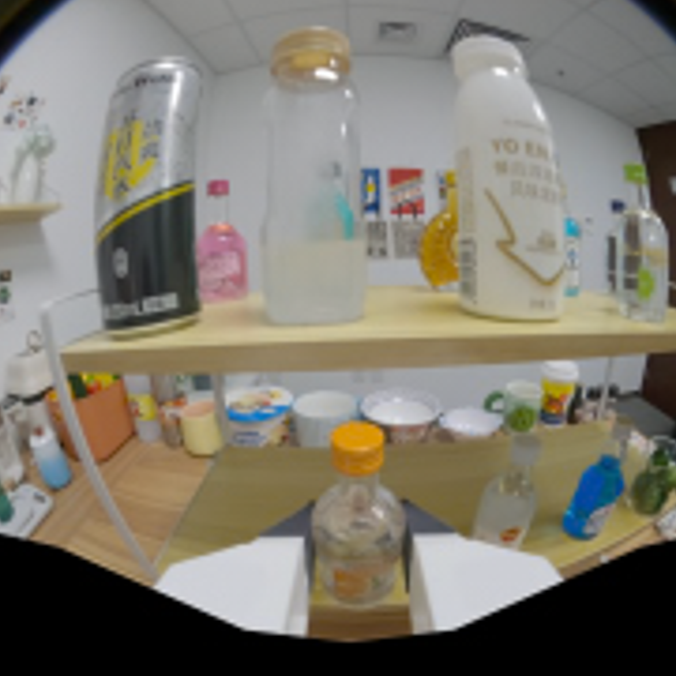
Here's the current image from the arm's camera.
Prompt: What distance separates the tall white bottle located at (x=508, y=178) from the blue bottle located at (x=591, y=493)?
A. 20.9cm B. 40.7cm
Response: A. 20.9cm

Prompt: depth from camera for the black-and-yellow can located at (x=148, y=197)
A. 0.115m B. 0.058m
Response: A. 0.115m

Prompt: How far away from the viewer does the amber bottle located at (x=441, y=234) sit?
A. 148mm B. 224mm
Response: B. 224mm

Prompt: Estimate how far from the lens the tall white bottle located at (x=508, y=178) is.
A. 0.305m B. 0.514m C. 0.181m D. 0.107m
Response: D. 0.107m

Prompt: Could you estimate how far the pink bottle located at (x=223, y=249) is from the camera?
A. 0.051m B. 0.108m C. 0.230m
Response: C. 0.230m

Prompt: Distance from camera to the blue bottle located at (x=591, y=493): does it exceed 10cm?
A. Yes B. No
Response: A. Yes

